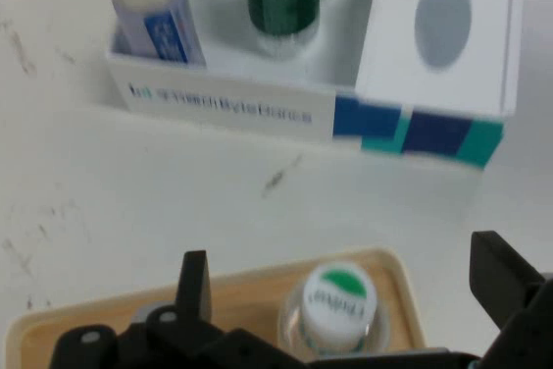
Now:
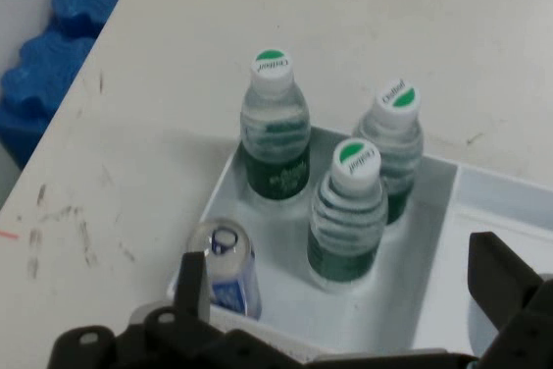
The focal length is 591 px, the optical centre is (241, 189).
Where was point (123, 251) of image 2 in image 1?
[60, 55]
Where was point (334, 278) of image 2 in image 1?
[279, 31]
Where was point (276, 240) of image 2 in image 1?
[219, 20]
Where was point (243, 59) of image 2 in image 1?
out of view
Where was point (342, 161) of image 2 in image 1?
out of view
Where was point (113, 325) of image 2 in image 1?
[61, 123]
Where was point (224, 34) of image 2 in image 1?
out of view
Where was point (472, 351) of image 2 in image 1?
[420, 59]
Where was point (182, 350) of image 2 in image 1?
on the gripper
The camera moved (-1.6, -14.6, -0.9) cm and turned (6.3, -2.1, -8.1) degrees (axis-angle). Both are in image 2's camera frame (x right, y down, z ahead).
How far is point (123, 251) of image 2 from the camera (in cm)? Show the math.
In image 1: (60, 55)
Lens distortion: small
With the camera's turn undone = (60, 55) rotated by (-6.3, 2.1, 8.1) degrees = (102, 101)
Shift in y = 101 - 251 = -150 px
Pixels from centre = 101 - 189 = -88 px
Depth = (focal length · move down - pixels from centre · move ahead) / shift = (591 · (-14.6) - (-88) · (-0.9)) / (-150) = (-8628.6 - 79.2) / (-150) = -8707.8 / (-150) = 58.1 cm
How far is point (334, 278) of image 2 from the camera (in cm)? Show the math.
In image 1: (279, 31)
Lens distortion: small
With the camera's turn undone = (279, 31) rotated by (-6.3, 2.1, 8.1) degrees = (317, 107)
Shift in y = 107 - 278 = -171 px
Pixels from centre = 107 - 189 = -82 px
Depth = (focal length · move down - pixels from centre · move ahead) / shift = (591 · (-14.6) - (-82) · (-0.9)) / (-171) = (-8628.6 - 73.8) / (-171) = -8702.4 / (-171) = 50.9 cm
